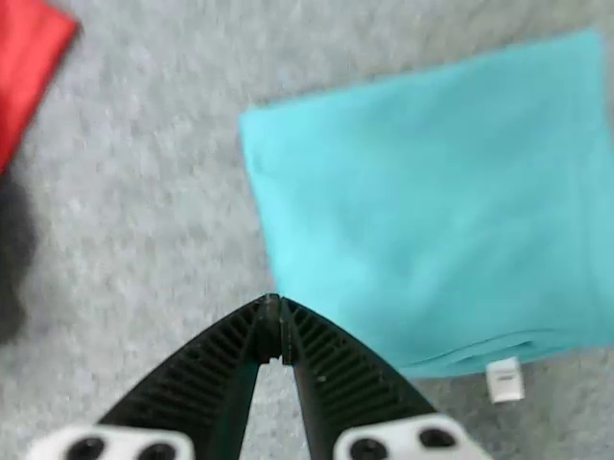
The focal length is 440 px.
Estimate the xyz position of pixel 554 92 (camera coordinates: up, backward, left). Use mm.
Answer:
(61, -200, -118)

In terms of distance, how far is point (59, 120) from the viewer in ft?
0.698

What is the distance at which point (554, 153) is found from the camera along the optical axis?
0.667ft

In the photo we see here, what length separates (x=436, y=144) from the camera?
20.6cm

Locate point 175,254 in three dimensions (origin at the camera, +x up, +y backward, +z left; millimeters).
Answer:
(-14, -221, 62)

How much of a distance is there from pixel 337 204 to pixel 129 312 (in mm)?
121

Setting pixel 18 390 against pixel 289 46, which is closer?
pixel 289 46

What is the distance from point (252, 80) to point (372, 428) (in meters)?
0.173

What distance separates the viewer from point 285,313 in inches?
4.76

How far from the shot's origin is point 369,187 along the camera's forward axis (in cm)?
20.9

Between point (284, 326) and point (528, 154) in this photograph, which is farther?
point (528, 154)

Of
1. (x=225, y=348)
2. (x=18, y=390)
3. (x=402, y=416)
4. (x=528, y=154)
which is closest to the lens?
(x=402, y=416)

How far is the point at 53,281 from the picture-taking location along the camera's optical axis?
224mm

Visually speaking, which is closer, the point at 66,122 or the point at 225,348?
the point at 225,348

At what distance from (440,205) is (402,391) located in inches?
5.38

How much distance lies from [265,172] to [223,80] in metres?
0.048

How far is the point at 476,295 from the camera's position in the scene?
212 millimetres

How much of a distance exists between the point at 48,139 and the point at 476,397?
253 millimetres

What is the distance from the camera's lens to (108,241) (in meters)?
0.221

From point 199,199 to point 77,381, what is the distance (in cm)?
11.8

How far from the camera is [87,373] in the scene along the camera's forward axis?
231 mm

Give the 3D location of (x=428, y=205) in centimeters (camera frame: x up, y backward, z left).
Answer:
(1.0, -20.9, -6.3)

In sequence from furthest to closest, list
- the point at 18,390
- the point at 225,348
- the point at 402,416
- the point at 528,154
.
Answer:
the point at 18,390 > the point at 528,154 > the point at 225,348 > the point at 402,416
